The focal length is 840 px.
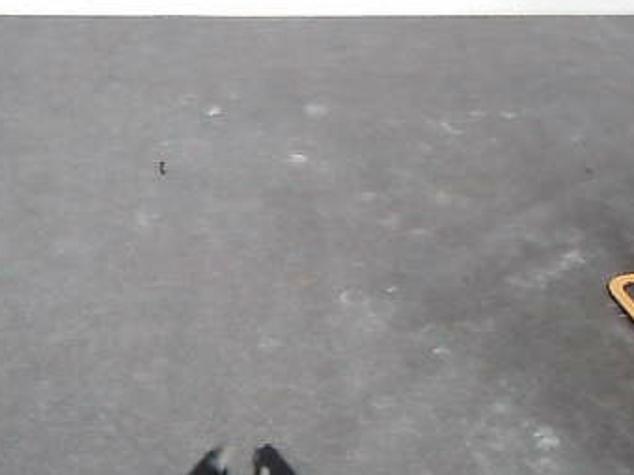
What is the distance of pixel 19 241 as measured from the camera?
39.6 centimetres

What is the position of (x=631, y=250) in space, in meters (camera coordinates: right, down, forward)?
(0.149, 0.007, 0.420)

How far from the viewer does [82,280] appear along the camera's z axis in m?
0.371

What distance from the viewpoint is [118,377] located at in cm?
31.6

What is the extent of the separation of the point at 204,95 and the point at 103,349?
0.271 meters

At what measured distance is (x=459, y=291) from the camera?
0.381m

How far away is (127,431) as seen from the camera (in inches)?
11.50

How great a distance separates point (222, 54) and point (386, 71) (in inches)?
4.81

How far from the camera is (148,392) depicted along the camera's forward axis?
31.0 centimetres

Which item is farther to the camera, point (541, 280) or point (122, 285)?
point (541, 280)

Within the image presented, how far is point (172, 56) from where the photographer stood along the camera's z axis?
2.053ft

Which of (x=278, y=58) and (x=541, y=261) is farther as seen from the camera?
(x=278, y=58)

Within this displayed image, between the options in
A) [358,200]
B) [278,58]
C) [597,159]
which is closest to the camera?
[358,200]

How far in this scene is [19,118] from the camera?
520 millimetres

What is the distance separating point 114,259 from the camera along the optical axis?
0.388m

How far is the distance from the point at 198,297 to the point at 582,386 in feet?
0.520

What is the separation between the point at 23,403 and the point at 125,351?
0.046m

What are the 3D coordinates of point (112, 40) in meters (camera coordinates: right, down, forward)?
(-0.159, -0.154, 0.654)

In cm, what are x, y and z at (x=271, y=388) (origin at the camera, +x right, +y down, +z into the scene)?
(-1.7, 5.7, 31.7)

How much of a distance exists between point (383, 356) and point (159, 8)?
466 millimetres

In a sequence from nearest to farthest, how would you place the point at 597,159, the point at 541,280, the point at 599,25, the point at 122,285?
the point at 122,285 → the point at 541,280 → the point at 597,159 → the point at 599,25

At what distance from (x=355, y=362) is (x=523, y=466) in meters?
0.074

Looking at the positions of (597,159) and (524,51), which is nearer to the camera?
(597,159)
